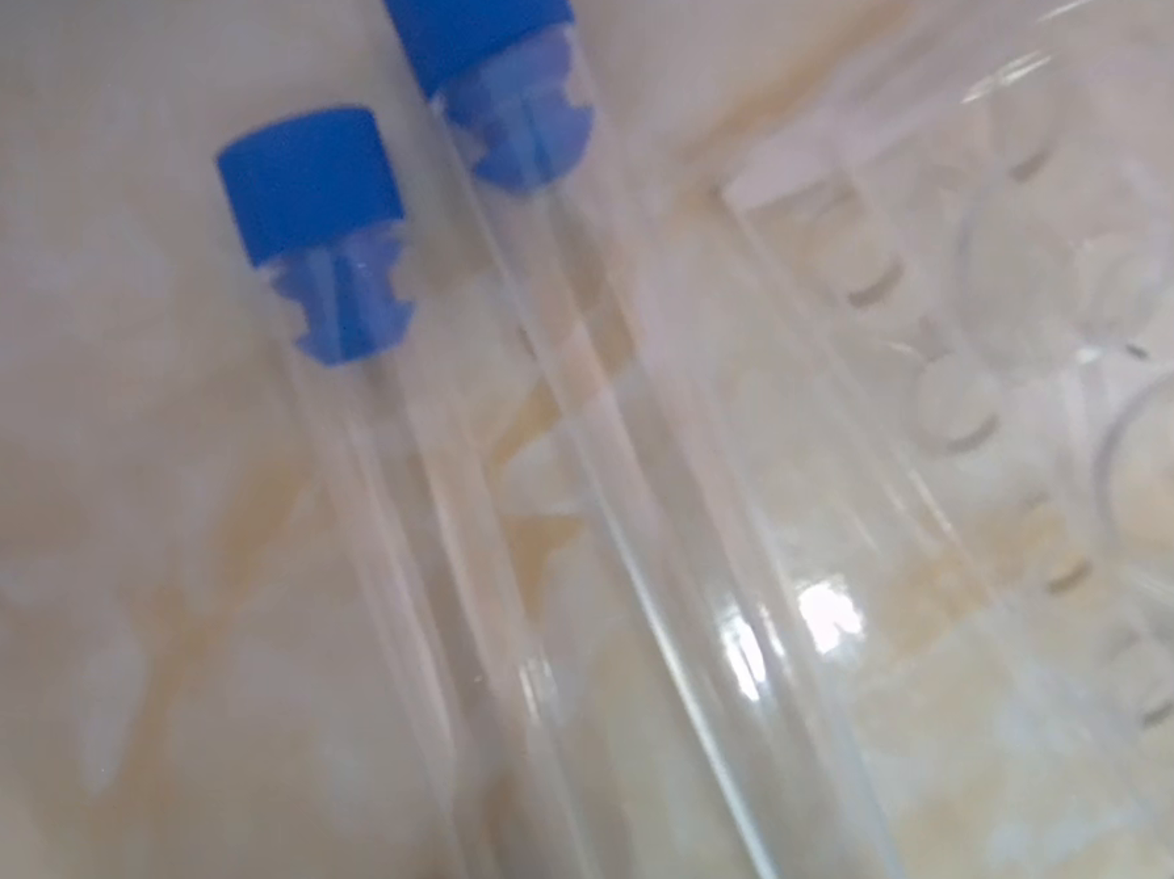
1. which way would the blue lid seen at <310, 173> have to go, left or right, to be in the middle of the frame horizontally?
Right
2. Is the blue lid seen at <310, 173> less than 3 cm wide? True or false?
True
